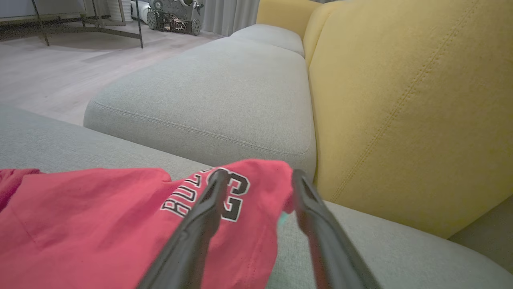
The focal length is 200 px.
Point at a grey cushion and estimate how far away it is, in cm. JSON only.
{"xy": [213, 106], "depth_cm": 45.6}
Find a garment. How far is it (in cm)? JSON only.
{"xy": [89, 221], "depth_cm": 14.7}
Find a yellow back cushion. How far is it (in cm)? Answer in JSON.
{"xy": [410, 70], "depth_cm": 27.0}
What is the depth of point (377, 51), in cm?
35.2
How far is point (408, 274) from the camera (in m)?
0.21
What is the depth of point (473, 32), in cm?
21.9
